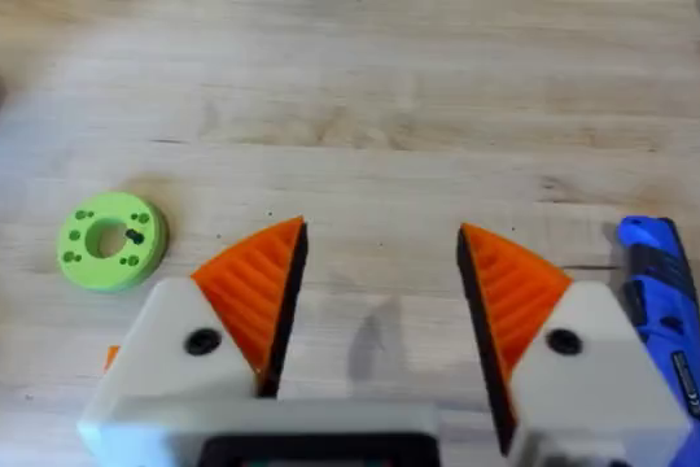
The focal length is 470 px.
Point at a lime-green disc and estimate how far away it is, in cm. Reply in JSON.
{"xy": [105, 271], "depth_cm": 40.1}
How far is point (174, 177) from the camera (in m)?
0.448
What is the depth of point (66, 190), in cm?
44.8
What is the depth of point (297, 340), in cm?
39.5
